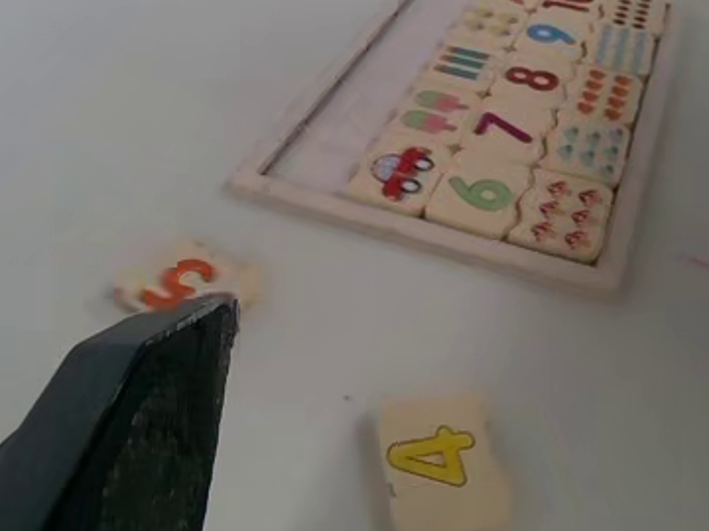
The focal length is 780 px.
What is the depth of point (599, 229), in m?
0.25
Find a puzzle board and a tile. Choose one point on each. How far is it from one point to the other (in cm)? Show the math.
Puzzle board: pixel (497, 103), depth ~ 29.2 cm
Tile: pixel (479, 191), depth ~ 25.5 cm
Gap across the image ~ 3.6 cm
Depth gap = 29.2 - 25.5 = 3.7 cm
Straight-line distance = sqrt(gap across the image**2 + depth gap**2) = sqrt(3.6**2 + 3.7**2) = 5.2 cm
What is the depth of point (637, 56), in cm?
32.4
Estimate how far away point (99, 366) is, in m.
0.07
